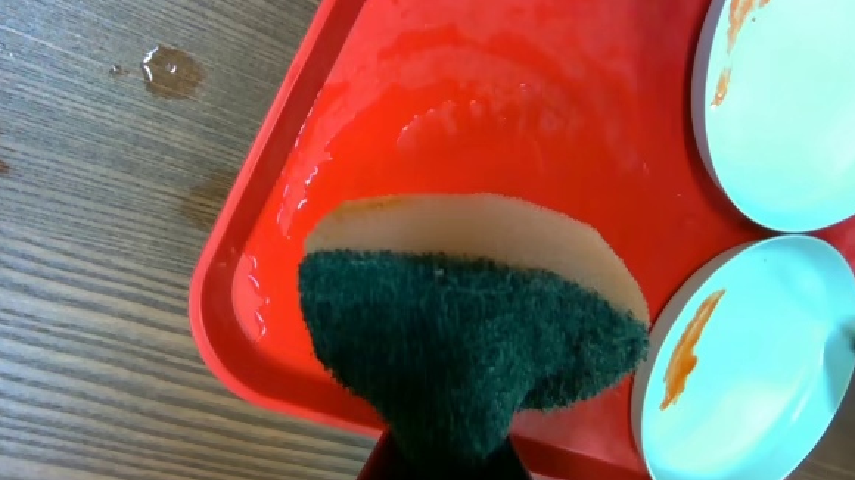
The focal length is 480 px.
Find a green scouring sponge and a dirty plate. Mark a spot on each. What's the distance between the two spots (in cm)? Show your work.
Green scouring sponge: at (466, 340), depth ≈ 6.9 cm
Dirty plate: at (731, 420), depth ≈ 32.7 cm
Offset across the image ≈ 21.7 cm
Depth offset = 32.7 - 6.9 = 25.8 cm
Distance = √(offset across the image² + depth offset²) = √(21.7² + 25.8²) = 33.7 cm
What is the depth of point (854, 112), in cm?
28.6
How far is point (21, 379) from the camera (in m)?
0.177
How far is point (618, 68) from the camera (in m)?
0.233
